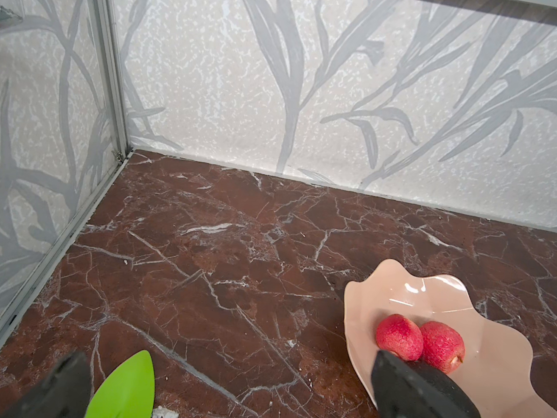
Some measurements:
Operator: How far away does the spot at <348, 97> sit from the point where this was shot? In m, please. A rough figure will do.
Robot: 0.61 m.
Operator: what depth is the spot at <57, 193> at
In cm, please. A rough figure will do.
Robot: I'd estimate 46 cm.
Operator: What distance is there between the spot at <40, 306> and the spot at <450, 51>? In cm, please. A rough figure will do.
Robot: Estimated: 77 cm.
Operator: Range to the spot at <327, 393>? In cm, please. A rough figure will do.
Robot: Somewhere near 39 cm.
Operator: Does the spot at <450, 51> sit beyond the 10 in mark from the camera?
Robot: yes
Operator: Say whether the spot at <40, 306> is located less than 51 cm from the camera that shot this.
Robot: yes
